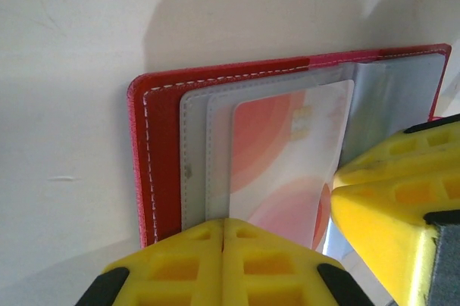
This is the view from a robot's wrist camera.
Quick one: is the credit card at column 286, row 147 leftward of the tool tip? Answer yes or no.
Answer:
No.
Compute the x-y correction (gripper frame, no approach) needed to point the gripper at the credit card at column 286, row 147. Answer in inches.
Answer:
0.8in to the right and 0.9in up.
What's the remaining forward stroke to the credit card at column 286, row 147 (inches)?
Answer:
~0.6in.
